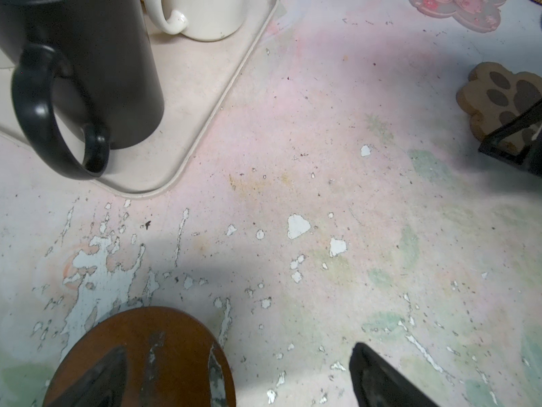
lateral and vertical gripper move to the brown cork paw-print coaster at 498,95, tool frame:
right by 27.8 cm, up by 8.7 cm
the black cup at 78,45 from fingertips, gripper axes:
left by 7.7 cm, up by 10.7 cm, forward by 6.9 cm
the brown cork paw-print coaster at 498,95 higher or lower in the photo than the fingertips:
higher
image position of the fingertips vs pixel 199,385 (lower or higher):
higher
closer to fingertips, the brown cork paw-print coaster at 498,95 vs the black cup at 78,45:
the black cup
